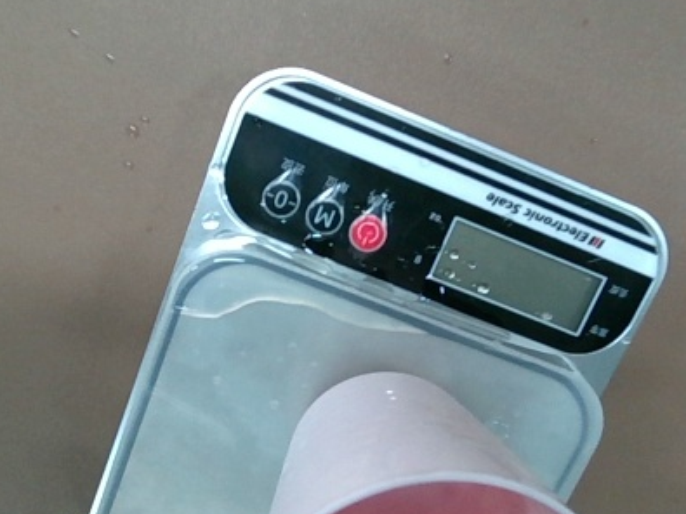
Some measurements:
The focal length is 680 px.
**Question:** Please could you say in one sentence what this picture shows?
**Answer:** It shows a wet electronic scale on a brown surface, with a pink cup-like object at the bottom of the view.

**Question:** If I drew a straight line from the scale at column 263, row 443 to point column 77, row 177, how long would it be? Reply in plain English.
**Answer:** Measured point to point, the scale at column 263, row 443 and point column 77, row 177 are 108 mm apart.

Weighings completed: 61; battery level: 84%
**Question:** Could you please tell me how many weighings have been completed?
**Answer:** 61 weighings

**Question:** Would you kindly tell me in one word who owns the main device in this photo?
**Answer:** Unknown

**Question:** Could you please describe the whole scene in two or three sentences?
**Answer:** A white electronic scale with a black control panel sits on a brown surface, appearing upside down in the view. A pale pink, cup-like object with a darker pink inside is at the bottom of the picture, in front of the scale's platform. There are drops of liquid on the scale and its display looks blank.

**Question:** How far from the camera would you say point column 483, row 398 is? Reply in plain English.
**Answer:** Point column 483, row 398 has a depth from the camera of 211 mm.

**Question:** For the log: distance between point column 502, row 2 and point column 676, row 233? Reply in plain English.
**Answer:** Straight-line distance, point column 502, row 2 to point column 676, row 233: 99 mm.

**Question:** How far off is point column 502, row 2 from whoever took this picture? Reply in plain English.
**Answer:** Measured from the camera, point column 502, row 2 is 220 mm away.

